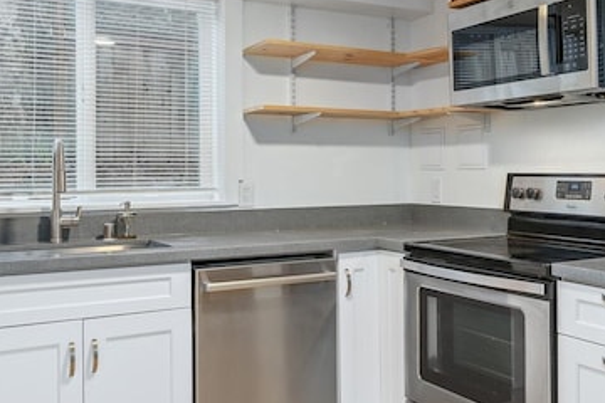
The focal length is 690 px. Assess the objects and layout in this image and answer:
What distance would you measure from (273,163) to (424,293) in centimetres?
109

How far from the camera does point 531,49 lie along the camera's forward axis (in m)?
2.38

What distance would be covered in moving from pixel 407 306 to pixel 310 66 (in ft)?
4.43

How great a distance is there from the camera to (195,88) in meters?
3.24

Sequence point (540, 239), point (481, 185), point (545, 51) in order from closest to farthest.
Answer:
point (545, 51) → point (540, 239) → point (481, 185)

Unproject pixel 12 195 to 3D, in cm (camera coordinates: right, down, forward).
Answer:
(-117, -3, 288)

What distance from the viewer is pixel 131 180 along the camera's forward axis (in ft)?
10.2

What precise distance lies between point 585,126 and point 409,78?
1191mm

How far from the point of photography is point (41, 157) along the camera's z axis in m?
2.94

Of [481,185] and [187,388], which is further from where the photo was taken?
[481,185]

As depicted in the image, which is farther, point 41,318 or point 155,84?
point 155,84

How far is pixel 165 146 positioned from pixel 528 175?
5.28 feet

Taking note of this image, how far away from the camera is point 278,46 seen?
3.07 metres

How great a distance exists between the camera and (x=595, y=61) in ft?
7.07

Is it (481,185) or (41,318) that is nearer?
(41,318)

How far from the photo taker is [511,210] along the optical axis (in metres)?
2.86

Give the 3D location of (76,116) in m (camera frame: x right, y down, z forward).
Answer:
(-0.96, -0.37, 3.00)

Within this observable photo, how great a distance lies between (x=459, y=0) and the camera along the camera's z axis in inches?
107

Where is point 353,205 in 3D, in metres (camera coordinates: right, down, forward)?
(0.27, 0.02, 3.53)

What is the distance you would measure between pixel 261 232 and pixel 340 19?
117cm

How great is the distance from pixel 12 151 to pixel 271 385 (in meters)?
1.41

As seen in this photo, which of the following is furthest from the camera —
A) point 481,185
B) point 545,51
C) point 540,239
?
point 481,185

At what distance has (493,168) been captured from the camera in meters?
3.14
